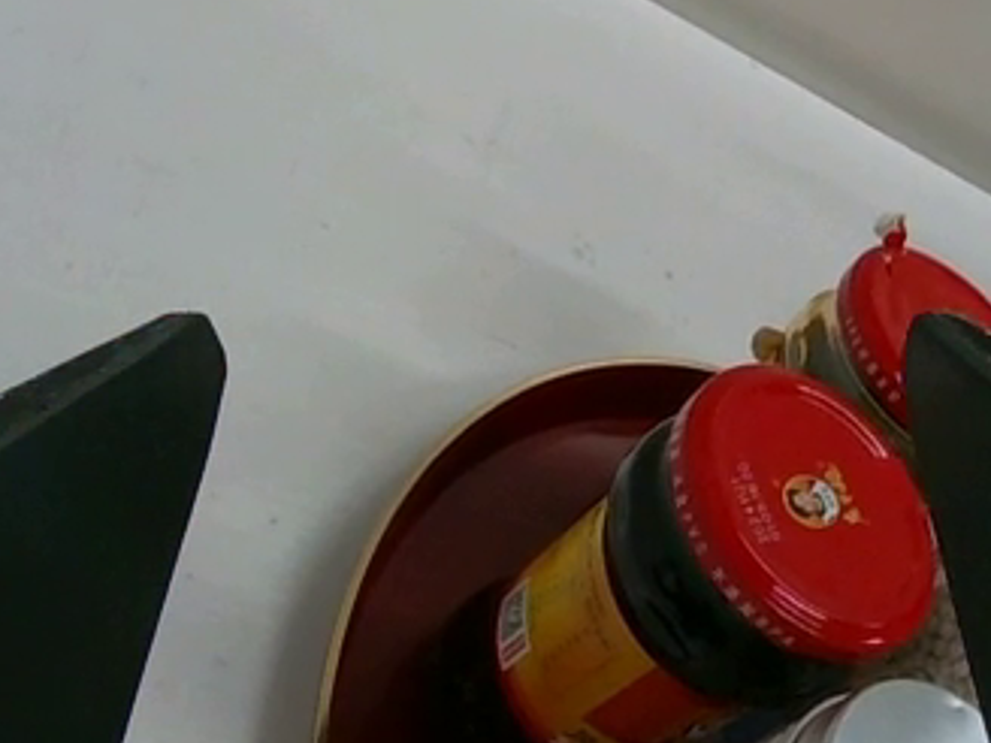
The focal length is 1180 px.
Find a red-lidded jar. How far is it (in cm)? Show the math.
Location: (753, 557)
Endpoints: (610, 490), (798, 698)
Size in pixels = √((798 - 610)² + (698 - 490)²) = 280 px
True size ≈ 5.6 cm
Depth = focal length · true size / size in pixels = 1180 · 5.6 / 280 = 23.6 cm
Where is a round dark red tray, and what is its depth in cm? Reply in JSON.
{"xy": [527, 463], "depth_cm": 38.7}
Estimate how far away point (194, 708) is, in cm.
28.8
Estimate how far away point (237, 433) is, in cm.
34.2
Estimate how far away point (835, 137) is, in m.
0.651
